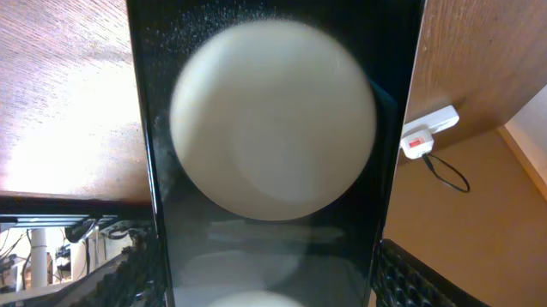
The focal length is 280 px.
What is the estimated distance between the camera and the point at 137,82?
74 mm

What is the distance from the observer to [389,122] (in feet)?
0.254

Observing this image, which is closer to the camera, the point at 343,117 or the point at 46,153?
the point at 343,117

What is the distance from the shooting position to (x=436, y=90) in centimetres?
40.5

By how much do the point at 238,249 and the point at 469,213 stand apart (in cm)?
88.7

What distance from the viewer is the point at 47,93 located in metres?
0.204

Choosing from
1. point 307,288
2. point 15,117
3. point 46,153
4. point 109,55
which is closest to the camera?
point 307,288

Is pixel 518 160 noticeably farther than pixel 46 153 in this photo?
Yes

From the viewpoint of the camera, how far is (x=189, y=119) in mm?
77

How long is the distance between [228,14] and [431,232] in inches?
35.20

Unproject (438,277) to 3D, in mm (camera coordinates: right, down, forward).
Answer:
(40, 30, 67)

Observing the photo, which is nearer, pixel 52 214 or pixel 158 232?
pixel 158 232

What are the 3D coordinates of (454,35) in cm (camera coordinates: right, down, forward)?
(18.9, -12.3, 28.7)

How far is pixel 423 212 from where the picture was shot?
81.0 cm

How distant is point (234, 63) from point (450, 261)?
2.949 feet

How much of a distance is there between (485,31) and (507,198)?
2.156 ft

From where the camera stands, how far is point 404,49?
0.072m

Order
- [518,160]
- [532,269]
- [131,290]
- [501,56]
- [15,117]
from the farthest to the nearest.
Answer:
1. [518,160]
2. [532,269]
3. [501,56]
4. [15,117]
5. [131,290]

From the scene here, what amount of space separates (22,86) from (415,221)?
0.890 m

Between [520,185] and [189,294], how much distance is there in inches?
37.61

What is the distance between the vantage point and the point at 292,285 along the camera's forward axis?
96 mm

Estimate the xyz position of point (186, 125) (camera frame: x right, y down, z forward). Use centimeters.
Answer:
(-2.4, -0.8, 7.7)

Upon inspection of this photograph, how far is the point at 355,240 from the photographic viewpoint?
0.292ft
